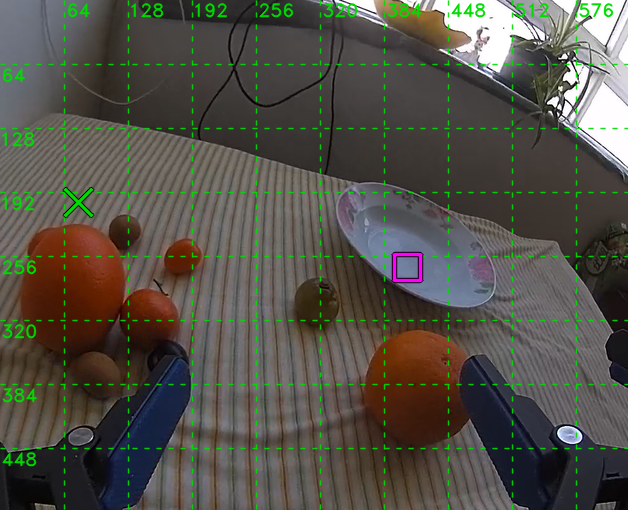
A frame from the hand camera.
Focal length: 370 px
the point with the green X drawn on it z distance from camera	10.8 inches
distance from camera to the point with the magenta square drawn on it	13.8 inches
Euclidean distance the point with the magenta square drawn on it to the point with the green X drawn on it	12.3 inches
